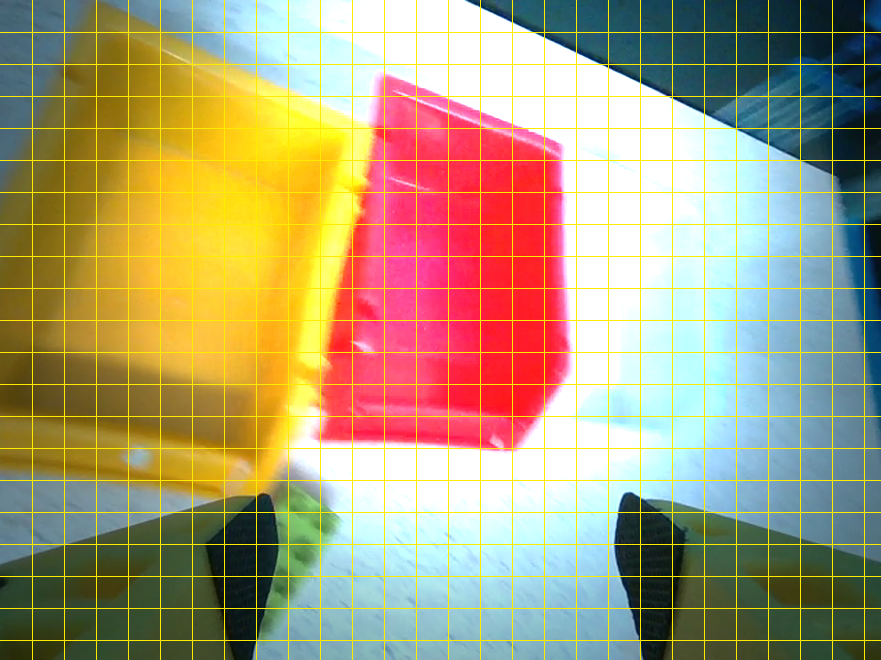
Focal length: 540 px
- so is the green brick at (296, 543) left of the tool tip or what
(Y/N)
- Y
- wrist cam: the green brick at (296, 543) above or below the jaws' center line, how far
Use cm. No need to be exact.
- down 14 centimetres
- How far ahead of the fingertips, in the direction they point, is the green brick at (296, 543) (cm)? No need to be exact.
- 11 centimetres
